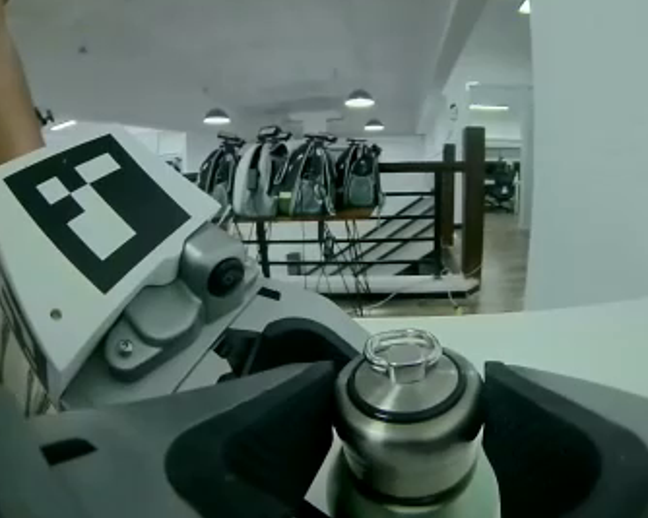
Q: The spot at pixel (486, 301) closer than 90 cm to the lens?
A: nope
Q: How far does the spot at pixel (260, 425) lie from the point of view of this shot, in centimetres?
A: 7.4 cm
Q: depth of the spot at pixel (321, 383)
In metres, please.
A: 0.092 m
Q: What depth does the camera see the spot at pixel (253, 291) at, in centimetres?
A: 14.7 cm
